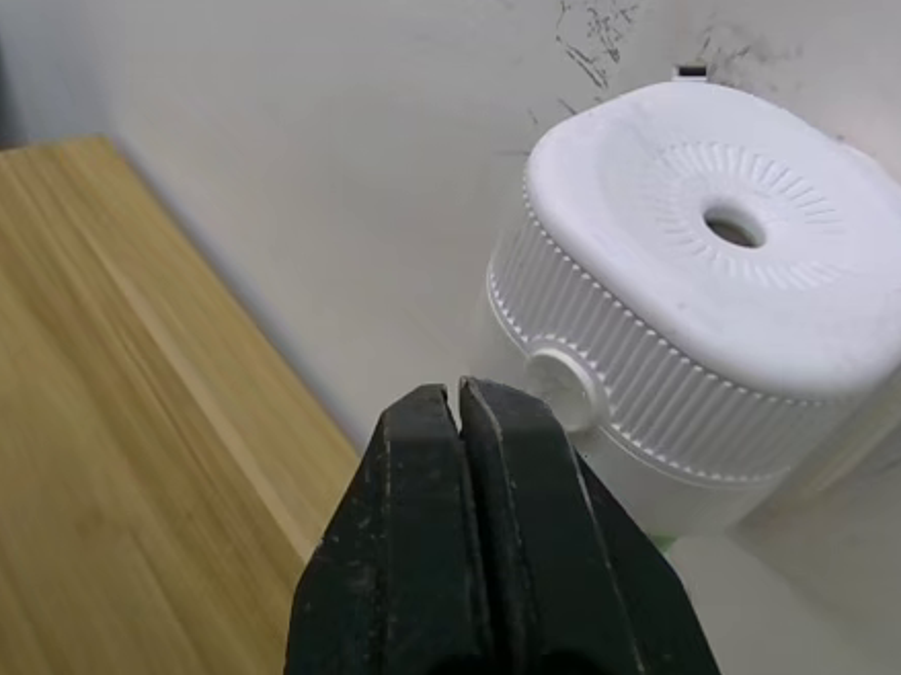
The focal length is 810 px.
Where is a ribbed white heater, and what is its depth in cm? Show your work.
Location: (709, 273)
Edge pixels: (541, 141), (841, 419)
Span in the image = sqrt((841 - 541)**2 + (419 - 141)**2) = 409 px
Physical span ~ 5.6 cm
Distance from the camera = focal length * physical span / span in the image = 810 * 5.6 / 409 = 11.1 cm
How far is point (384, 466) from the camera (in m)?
0.07
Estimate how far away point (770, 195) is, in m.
0.13
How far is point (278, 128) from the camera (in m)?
0.41
